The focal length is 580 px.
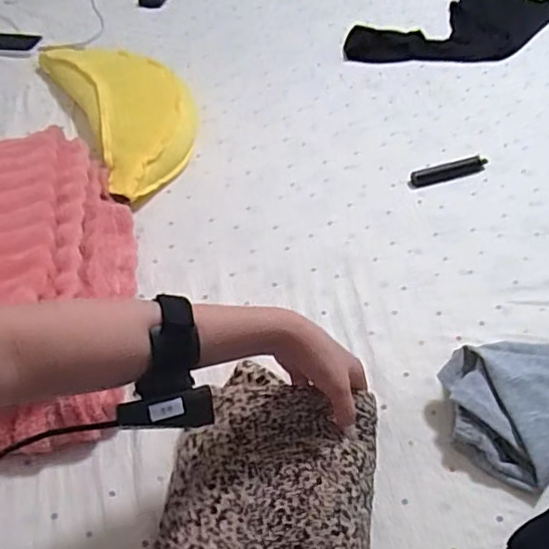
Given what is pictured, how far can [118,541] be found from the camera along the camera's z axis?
21.14 inches

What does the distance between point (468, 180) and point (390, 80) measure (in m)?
0.339

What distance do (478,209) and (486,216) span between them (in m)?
0.020

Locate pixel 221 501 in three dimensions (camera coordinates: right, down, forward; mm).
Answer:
(-47, 204, 520)

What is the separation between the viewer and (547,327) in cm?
66.2

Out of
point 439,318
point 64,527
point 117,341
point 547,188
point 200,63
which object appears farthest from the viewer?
point 200,63

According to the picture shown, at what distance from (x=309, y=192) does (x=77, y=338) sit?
0.535 meters

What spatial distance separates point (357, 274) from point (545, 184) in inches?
13.83

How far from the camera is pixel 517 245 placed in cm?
77.2

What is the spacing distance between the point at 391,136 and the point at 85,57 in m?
0.574

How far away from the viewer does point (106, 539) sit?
1.771 ft

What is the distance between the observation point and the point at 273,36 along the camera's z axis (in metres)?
1.251

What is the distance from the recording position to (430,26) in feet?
4.197

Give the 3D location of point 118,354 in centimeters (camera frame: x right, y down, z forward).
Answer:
(-10.7, 5.7, 42.0)

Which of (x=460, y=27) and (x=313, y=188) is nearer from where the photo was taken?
(x=313, y=188)

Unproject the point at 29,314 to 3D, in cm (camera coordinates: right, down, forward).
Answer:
(-15.1, 2.6, 38.7)

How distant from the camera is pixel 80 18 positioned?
134.9 centimetres

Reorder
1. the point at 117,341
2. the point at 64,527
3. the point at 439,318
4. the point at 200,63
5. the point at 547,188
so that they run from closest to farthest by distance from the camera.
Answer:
the point at 117,341 → the point at 64,527 → the point at 439,318 → the point at 547,188 → the point at 200,63

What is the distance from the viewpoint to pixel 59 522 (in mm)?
553

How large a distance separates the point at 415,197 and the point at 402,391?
353mm

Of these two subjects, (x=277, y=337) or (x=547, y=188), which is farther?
(x=547, y=188)

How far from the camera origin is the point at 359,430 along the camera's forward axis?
0.535m

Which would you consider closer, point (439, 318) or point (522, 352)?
point (522, 352)
